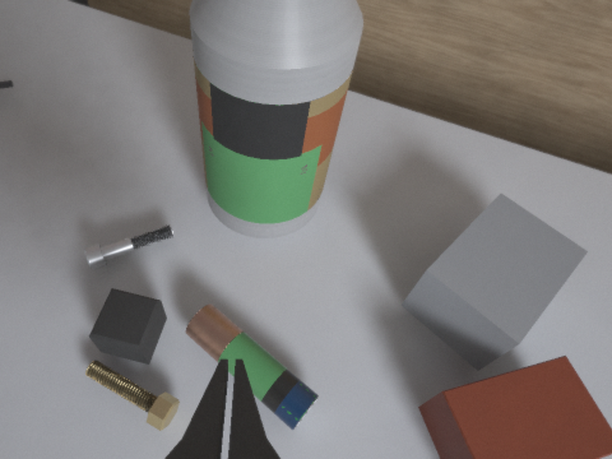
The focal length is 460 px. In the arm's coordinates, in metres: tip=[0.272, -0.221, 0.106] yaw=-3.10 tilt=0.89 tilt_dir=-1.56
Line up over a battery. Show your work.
Battery: pixel (258, 365)
Where the gripper would land, going straight down: (233, 404)
Error right in the image ~ 0.011 m
Error up in the image ~ 0.013 m
Image right, in the arm's axes = (cos(yaw), sin(yaw)) = (cos(-3.10), sin(-3.10)) = (-0.999, -0.042)
Image up, in the arm's axes = (-sin(yaw), cos(yaw)) = (0.042, -0.999)
Move = error right * image right + error up * image up = 0.011 * (-0.999, -0.042) + 0.013 * (0.042, -0.999) = (-0.010, -0.013) m
New position = tip + move = (0.272, -0.221) + (-0.010, -0.013) = (0.262, -0.234) m
Length of the move = sqrt((-0.010)**2 + (-0.013)**2) = 0.016 m
Lined up before moving (within 0.02 m)? 0.016 < 0.02, so yes
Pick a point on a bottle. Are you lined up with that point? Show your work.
Bottle: pixel (270, 105)
Where the gripper would land, going straight down: (233, 404)
Error right in the image ~ 0.014 m
Error up in the image ~ 0.089 m
Image right, in the arm's axes = (cos(yaw), sin(yaw)) = (cos(-3.10), sin(-3.10)) = (-0.999, -0.042)
Image up, in the arm's axes = (-sin(yaw), cos(yaw)) = (0.042, -0.999)
Move = error right * image right + error up * image up = 0.014 * (-0.999, -0.042) + 0.089 * (0.042, -0.999) = (-0.010, -0.089) m
New position = tip + move = (0.272, -0.221) + (-0.010, -0.089) = (0.262, -0.310) m
Length of the move = sqrt((-0.010)**2 + (-0.089)**2) = 0.090 m
Lined up (within 0.02 m)? 0.090 >= 0.02, so no
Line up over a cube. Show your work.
Cube: pixel (129, 325)
Where the gripper would land, going straight down: (233, 404)
Error right in the image ~ -0.046 m
Error up in the image ~ 0.029 m
Image right, in the arm's axes = (cos(yaw), sin(yaw)) = (cos(-3.10), sin(-3.10)) = (-0.999, -0.042)
Image up, in the arm's axes = (-sin(yaw), cos(yaw)) = (0.042, -0.999)
Move = error right * image right + error up * image up = -0.046 * (-0.999, -0.042) + 0.029 * (0.042, -0.999) = (0.047, -0.027) m
New position = tip + move = (0.272, -0.221) + (0.047, -0.027) = (0.319, -0.248) m
Length of the move = sqrt(0.047**2 + (-0.027)**2) = 0.054 m
Lined up before moving (within 0.02 m)? 0.054 >= 0.02, so no
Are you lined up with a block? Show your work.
Block: pixel (520, 417)
Where the gripper would land, going straight down: (233, 404)
Error right in the image ~ 0.114 m
Error up in the image ~ -0.012 m
Image right, in the arm's axes = (cos(yaw), sin(yaw)) = (cos(-3.10), sin(-3.10)) = (-0.999, -0.042)
Image up, in the arm's axes = (-sin(yaw), cos(yaw)) = (0.042, -0.999)
Move = error right * image right + error up * image up = 0.114 * (-0.999, -0.042) + (-0.012) * (0.042, -0.999) = (-0.114, 0.007) m
New position = tip + move = (0.272, -0.221) + (-0.114, 0.007) = (0.158, -0.214) m
Length of the move = sqrt((-0.114)**2 + 0.007**2) = 0.114 m
Lined up (within 0.02 m)? 0.114 >= 0.02, so no
